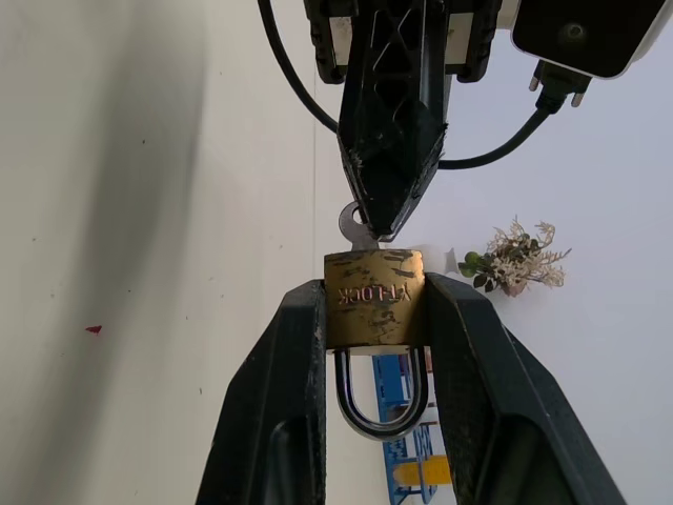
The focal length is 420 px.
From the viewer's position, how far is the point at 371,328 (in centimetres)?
9.3

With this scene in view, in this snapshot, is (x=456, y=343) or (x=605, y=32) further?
(x=605, y=32)

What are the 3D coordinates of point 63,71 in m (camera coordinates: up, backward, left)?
(0.076, -0.172, 0.112)

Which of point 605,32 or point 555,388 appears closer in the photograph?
point 555,388

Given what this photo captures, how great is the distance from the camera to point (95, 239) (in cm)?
16.8

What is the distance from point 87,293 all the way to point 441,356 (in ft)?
0.453

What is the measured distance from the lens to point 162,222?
0.212 meters

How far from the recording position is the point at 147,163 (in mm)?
210

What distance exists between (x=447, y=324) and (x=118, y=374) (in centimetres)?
14.0

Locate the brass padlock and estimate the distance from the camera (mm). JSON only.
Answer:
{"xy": [373, 298], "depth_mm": 95}

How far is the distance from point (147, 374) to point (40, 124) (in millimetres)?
108

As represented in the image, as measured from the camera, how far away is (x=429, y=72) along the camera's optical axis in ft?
0.361

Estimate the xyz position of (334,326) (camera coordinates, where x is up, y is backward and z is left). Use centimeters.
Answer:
(-1.7, -9.6, -0.1)

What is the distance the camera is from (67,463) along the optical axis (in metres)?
0.137

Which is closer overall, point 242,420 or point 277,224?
point 242,420

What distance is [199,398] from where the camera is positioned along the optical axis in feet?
0.681

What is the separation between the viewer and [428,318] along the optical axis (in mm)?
96

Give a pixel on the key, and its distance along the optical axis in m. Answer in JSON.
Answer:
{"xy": [352, 225], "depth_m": 0.117}

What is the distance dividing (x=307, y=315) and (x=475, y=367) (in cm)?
3.1
